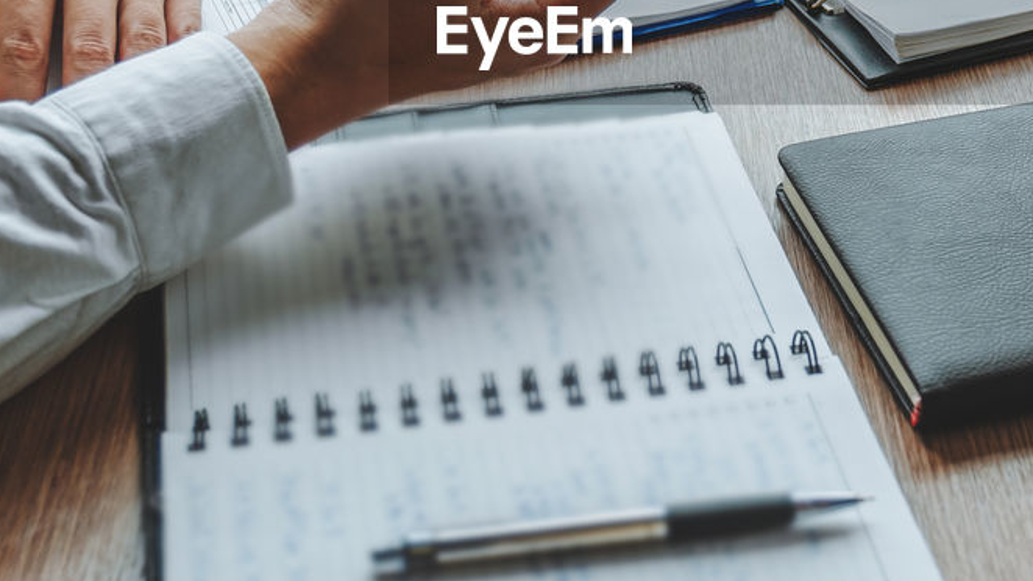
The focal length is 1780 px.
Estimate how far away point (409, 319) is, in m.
0.548
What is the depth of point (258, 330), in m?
0.545
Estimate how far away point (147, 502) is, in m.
0.503
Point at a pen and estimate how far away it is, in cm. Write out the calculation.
Position in the image: (603, 530)
Endpoints: (372, 556), (866, 497)
Apparent size = sqrt((866 - 372)^2 + (556 - 497)^2) = 498 px
Real size ≈ 13.8 cm
Distance = focal length * real size / apparent size = 1780 * 13.8 / 498 = 49.3 cm
